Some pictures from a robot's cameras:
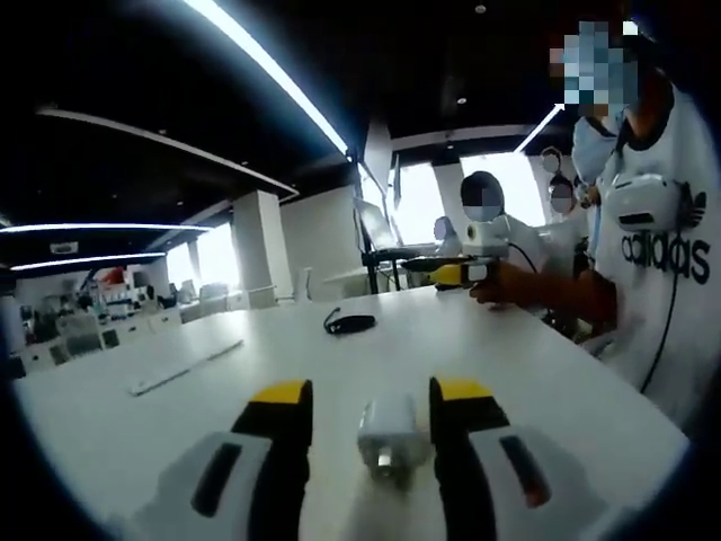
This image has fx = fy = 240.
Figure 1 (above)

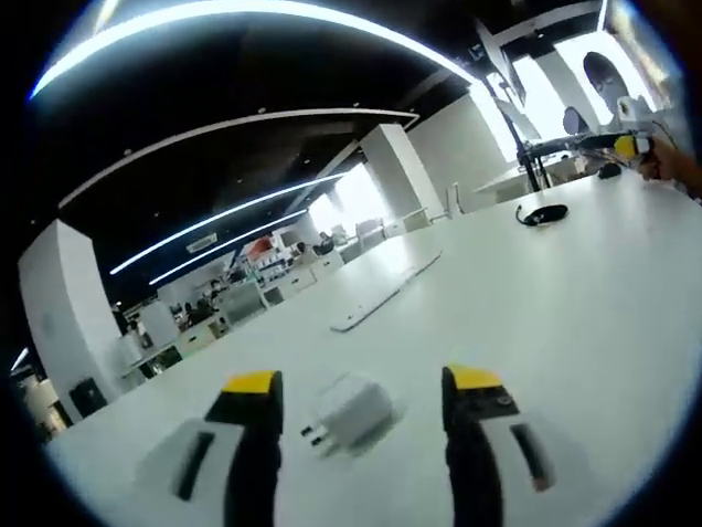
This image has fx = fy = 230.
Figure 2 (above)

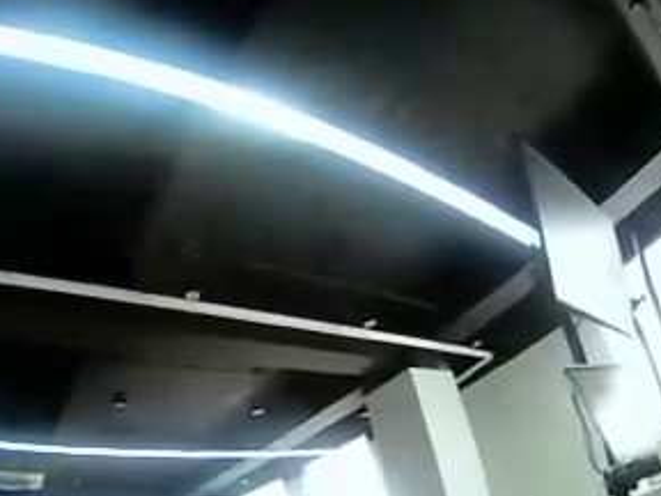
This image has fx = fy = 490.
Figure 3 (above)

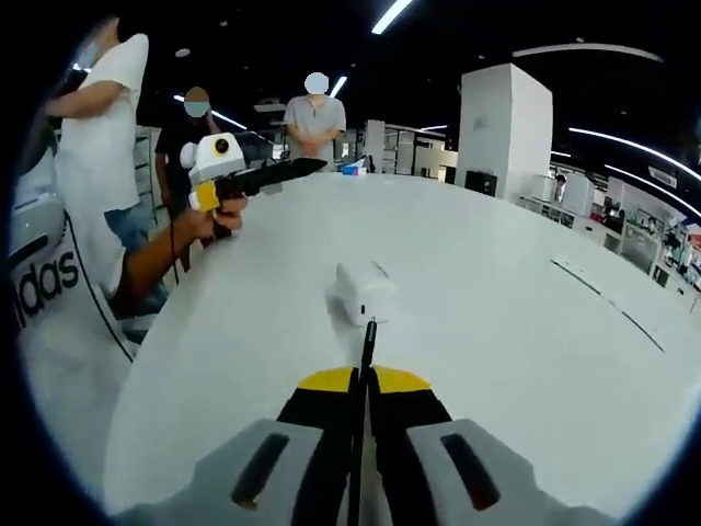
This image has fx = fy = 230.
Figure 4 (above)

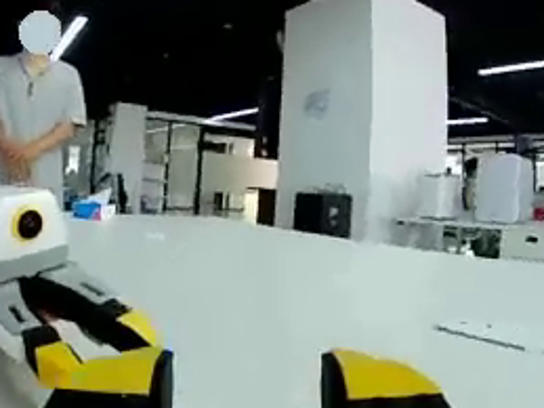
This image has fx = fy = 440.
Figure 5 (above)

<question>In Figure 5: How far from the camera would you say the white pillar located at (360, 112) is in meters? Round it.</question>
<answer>Close to 3.1 m.</answer>
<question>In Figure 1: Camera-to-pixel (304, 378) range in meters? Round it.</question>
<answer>Looks like 0.3 m.</answer>
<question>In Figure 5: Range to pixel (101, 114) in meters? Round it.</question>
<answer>5.5 m.</answer>
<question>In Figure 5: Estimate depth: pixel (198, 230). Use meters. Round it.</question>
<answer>Somewhere near 1.5 m.</answer>
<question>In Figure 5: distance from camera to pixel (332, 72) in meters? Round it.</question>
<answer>Estimated at 3.3 m.</answer>
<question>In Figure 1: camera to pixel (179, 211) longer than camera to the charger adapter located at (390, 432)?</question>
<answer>Yes.</answer>
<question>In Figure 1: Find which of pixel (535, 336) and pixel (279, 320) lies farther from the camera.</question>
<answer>That would be pixel (279, 320).</answer>
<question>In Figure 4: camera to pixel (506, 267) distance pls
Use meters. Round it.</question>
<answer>About 0.3 m.</answer>
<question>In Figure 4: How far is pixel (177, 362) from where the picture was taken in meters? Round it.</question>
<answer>Pixel (177, 362) sits about 0.1 m away.</answer>
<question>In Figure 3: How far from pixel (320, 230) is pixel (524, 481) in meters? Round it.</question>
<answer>~3.8 m</answer>
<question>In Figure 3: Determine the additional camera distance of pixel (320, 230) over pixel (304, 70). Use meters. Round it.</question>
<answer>1.0 m farther.</answer>
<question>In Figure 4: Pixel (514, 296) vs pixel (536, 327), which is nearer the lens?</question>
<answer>Pixel (536, 327) is closest.</answer>
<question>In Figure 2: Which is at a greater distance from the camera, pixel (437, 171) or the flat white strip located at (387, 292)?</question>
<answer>The more distant is pixel (437, 171).</answer>
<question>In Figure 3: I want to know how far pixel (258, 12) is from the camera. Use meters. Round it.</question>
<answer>2.1 m, roughly.</answer>
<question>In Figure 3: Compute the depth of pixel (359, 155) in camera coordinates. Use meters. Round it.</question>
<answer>It's about 2.3 m away.</answer>
